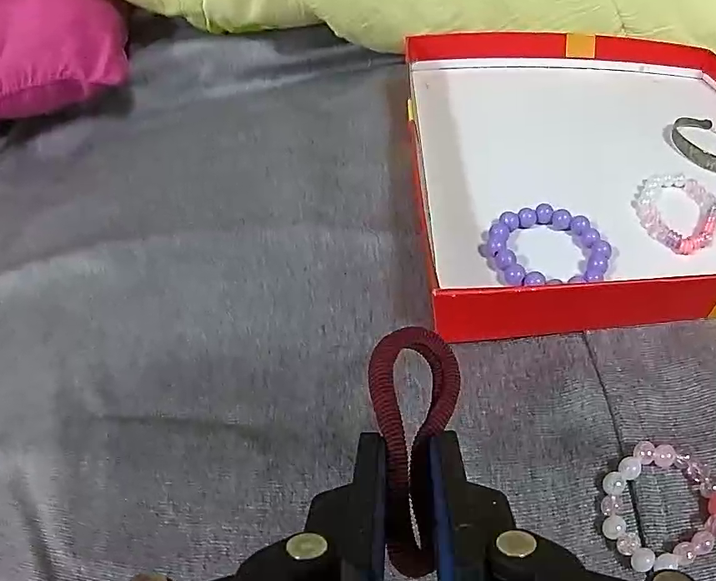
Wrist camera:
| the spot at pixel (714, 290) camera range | 6.6in |
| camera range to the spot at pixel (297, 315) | 8.5in |
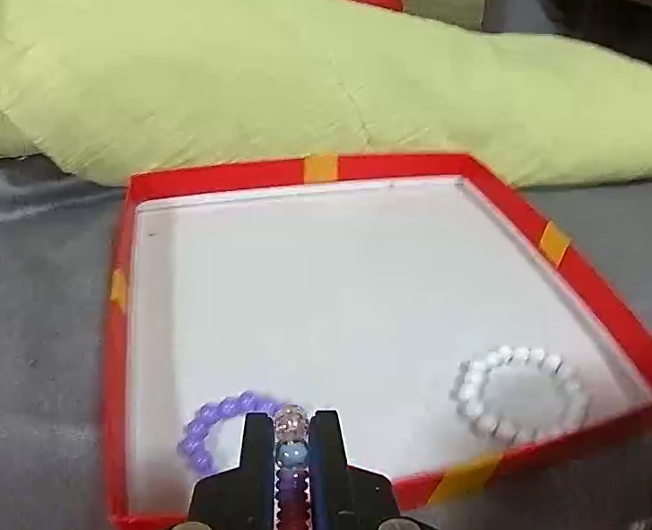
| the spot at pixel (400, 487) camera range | 7.5in |
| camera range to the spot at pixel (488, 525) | 7.9in |
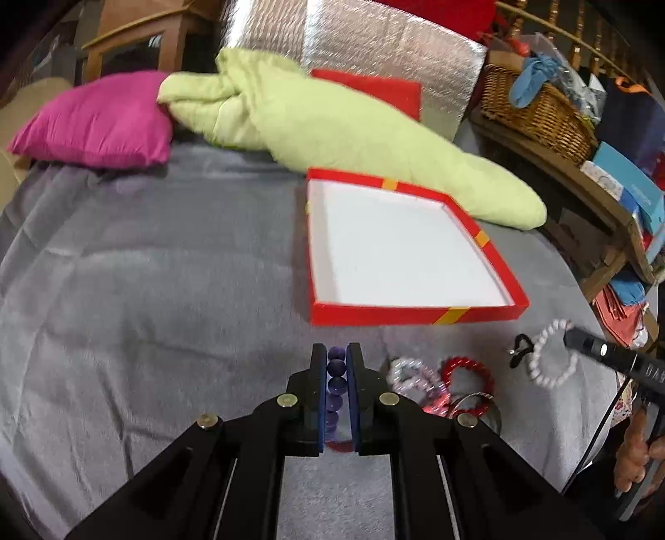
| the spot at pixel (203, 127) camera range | 12.9in |
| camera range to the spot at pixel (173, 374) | 6.0in |
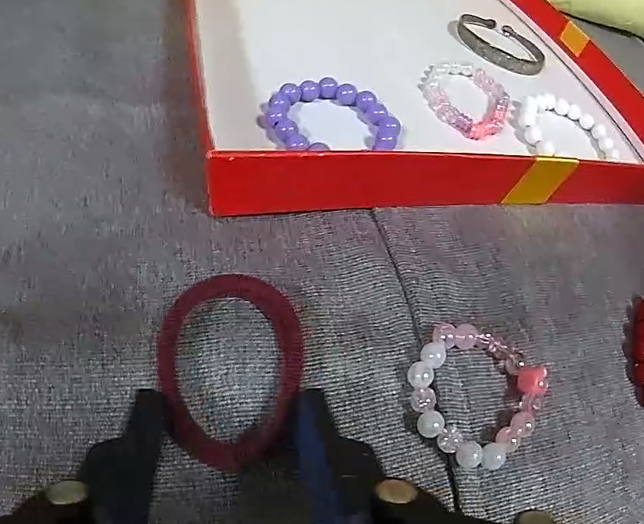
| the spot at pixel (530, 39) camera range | 12.1in |
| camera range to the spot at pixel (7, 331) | 4.8in |
